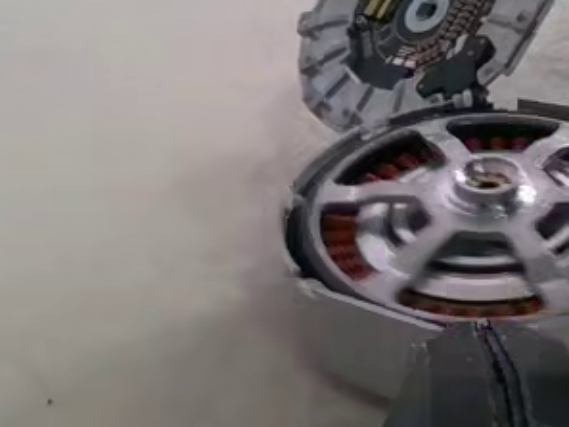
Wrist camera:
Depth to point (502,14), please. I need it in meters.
0.196 m.
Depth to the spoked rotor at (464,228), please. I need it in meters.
0.160 m.
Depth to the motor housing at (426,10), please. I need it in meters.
0.208 m.
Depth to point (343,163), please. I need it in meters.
0.184 m.
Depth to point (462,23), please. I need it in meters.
0.202 m.
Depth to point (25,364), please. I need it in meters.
0.178 m.
